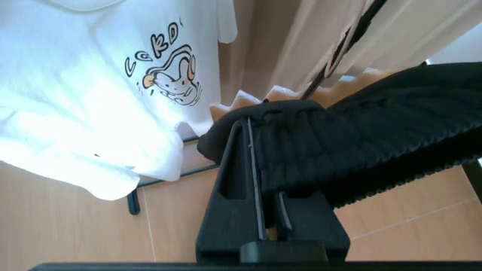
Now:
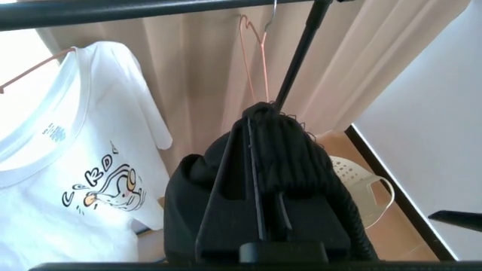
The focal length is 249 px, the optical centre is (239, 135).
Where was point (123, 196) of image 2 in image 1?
[182, 83]
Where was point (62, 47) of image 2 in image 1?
out of view
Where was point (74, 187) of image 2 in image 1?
[136, 56]
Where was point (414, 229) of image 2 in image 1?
[468, 184]
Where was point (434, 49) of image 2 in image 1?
out of view
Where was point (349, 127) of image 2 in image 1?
[422, 63]
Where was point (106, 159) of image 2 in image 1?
[172, 28]
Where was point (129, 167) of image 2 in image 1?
[191, 52]
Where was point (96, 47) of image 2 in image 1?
out of view
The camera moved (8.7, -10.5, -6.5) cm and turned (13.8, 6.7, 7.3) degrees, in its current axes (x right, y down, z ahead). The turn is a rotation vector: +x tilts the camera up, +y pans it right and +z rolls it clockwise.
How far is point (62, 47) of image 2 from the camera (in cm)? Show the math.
Match in image 1: out of view, so can't triangulate
Depth by eye ≈ 40.5 cm
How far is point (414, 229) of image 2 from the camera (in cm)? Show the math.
Match in image 1: (468, 184)
Lens distortion: small
With the camera's turn undone = (468, 184) rotated by (-13.8, -6.7, -7.3) degrees = (439, 214)
Disparity in x = 439 − 414 = 25 px
Pixels from centre = 439 − 239 = 200 px
Depth = (focal length × move right − pixels from centre × move ahead) ÷ disparity = (249 × 8.7 − 200 × (-6.5)) ÷ 25 = (2166.3 − (-1300)) ÷ 25 = 3466.3 ÷ 25 = 138.7 cm
